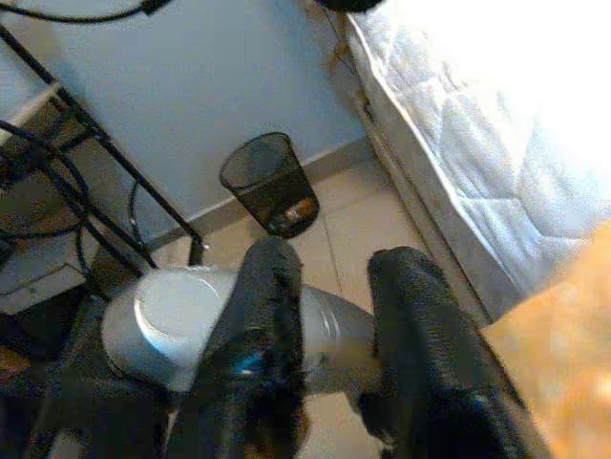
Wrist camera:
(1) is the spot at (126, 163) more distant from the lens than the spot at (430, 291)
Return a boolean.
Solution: True
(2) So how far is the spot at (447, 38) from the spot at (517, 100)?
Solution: 14.4 cm.
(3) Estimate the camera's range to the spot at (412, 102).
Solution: 45.4 cm.
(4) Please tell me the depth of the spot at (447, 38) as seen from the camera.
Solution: 41.1 cm.
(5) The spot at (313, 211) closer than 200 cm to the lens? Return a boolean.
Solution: True
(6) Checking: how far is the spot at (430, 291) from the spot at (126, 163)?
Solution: 126.0 cm.
